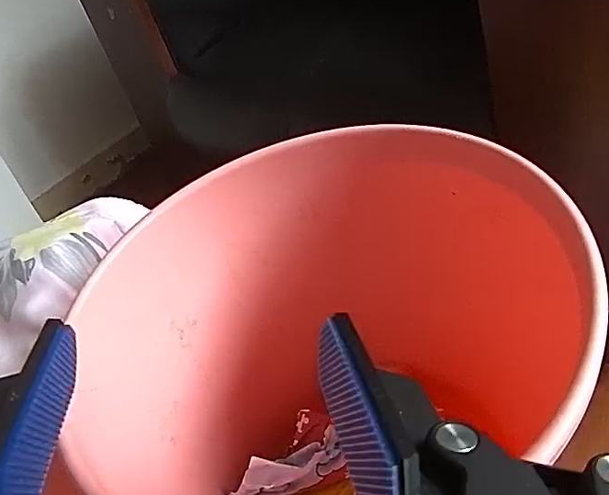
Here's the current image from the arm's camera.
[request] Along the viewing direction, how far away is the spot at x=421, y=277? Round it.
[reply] 32 cm
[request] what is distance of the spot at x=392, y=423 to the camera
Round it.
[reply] 9 cm
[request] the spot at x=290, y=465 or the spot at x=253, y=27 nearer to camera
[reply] The spot at x=290, y=465
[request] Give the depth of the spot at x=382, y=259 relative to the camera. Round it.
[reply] 32 cm
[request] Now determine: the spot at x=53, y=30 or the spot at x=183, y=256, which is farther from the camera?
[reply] The spot at x=53, y=30
